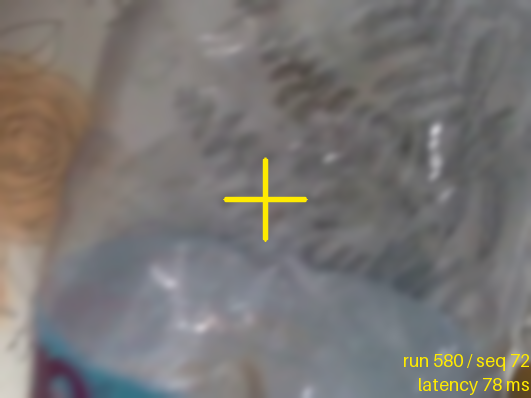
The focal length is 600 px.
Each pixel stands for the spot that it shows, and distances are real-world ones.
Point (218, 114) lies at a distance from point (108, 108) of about 0.9 inches.
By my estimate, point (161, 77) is 4.4 inches from the camera.
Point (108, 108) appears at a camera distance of 4.6 inches.
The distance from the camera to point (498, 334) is 4.6 inches.
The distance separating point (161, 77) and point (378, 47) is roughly 1.6 inches.
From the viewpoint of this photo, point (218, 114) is 4.4 inches away.
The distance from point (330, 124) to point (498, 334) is 2.0 inches.
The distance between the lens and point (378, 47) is 4.1 inches.
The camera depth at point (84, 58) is 4.4 inches.
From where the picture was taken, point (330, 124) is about 4.3 inches away.
